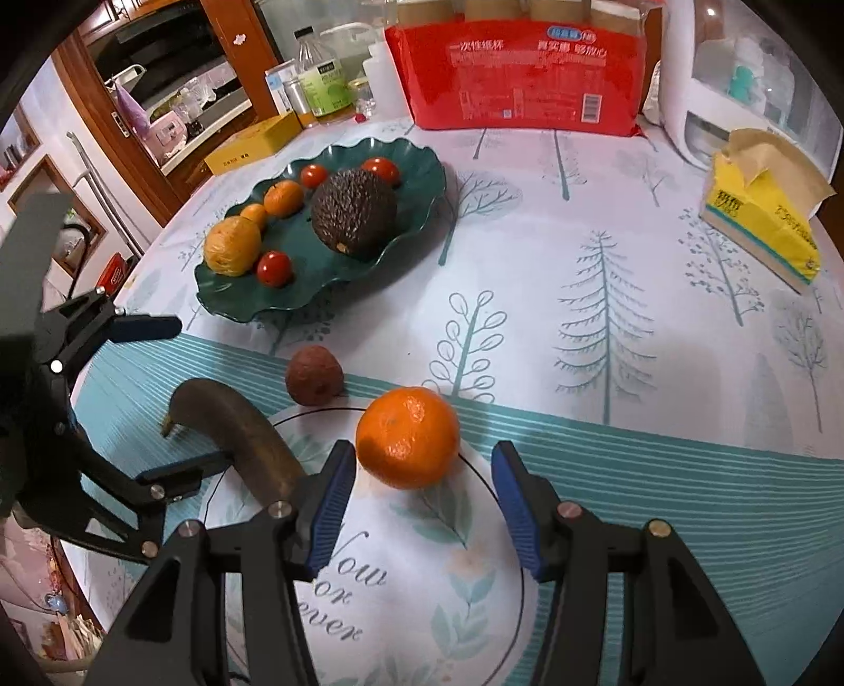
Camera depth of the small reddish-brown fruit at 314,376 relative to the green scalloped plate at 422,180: closer.
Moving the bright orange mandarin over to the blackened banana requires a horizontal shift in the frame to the left.
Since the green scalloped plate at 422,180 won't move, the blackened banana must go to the right in the image to meet it.
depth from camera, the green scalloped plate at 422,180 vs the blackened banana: farther
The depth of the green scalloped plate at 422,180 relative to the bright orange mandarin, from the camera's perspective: farther.
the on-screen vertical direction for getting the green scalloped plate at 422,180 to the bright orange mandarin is down
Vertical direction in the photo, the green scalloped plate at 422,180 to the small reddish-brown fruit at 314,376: down.
